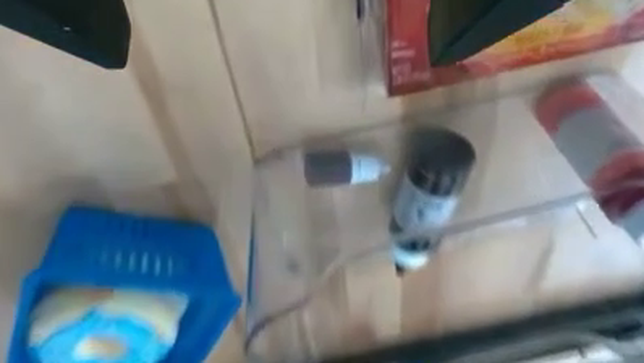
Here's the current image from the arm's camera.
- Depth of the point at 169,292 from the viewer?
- approx. 28.8 centimeters
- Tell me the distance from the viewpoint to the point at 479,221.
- approx. 24.2 centimeters
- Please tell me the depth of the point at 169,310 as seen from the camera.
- approx. 31.5 centimeters
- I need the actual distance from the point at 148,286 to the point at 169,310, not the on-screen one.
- approx. 3.8 centimeters
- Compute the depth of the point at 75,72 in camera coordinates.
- approx. 24.1 centimeters
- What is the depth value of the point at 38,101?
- approx. 24.9 centimeters
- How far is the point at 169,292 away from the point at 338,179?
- approx. 11.0 centimeters
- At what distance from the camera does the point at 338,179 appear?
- approx. 28.1 centimeters
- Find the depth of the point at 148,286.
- approx. 28.3 centimeters
